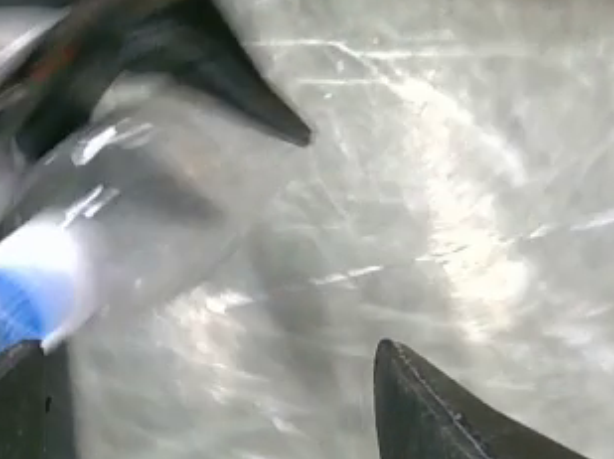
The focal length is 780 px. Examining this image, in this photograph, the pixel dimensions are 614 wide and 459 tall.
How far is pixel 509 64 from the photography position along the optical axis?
1.747ft

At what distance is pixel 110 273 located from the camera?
0.711ft

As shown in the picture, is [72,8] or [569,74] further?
[569,74]

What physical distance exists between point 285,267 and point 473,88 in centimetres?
17.2

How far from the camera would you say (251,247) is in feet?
1.691

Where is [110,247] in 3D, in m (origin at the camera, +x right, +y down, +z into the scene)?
(-0.056, 0.005, 0.218)

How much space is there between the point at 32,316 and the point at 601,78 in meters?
0.431

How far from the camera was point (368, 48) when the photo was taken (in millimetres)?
548

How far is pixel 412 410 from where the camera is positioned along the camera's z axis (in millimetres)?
115

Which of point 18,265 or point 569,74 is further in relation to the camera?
point 569,74

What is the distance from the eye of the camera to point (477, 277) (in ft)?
1.619

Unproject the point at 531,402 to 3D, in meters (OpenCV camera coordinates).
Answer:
(0.131, 0.102, 0.468)

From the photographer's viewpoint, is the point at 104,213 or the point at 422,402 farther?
the point at 104,213

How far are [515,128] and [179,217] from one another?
12.84 inches

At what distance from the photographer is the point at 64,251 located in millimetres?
205

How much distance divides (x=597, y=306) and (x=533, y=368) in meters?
0.053

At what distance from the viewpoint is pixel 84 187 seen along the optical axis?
0.729ft

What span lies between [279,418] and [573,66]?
0.969 ft

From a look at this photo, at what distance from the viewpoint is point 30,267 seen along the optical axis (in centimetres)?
19.9

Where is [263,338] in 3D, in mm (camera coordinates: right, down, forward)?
(-29, 70, 497)

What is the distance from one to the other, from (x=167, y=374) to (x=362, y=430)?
12.9cm

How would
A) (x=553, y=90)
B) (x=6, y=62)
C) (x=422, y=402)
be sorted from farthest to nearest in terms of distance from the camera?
(x=553, y=90) > (x=6, y=62) > (x=422, y=402)

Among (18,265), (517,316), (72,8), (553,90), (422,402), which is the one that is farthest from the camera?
(553,90)
